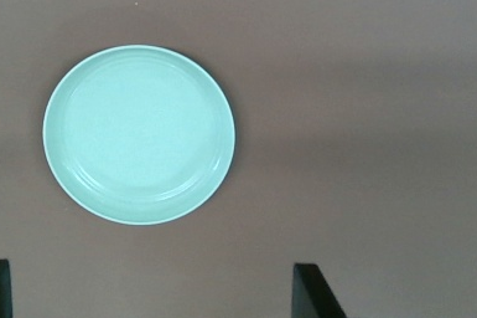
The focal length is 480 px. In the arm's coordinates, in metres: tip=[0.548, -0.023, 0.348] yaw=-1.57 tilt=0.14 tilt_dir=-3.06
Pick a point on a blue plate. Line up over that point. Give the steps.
Blue plate: at (139, 122)
Where the gripper would land: (169, 73)
Gap right in the picture ~ -0.033 m
Gap up in the picture ~ -0.054 m
Picture right, in the arm's axes = (cos(yaw), sin(yaw)) = (cos(-1.57), sin(-1.57)) = (0.001, -1.000)
Picture up, in the arm's axes = (-sin(yaw), cos(yaw)) = (1.000, 0.001)
Move = gap right * picture right + gap up * picture up = -0.033 * (0.001, -1.000) + (-0.054) * (1.000, 0.001) = (-0.054, 0.033) m
Goal = tip + move = (0.548, -0.023) + (-0.054, 0.033) = (0.494, 0.010) m
Distance to move = sqrt((-0.054)**2 + 0.033**2) = 0.063 m
Lined up already (within 0.02 m)? 0.063 >= 0.02, so no
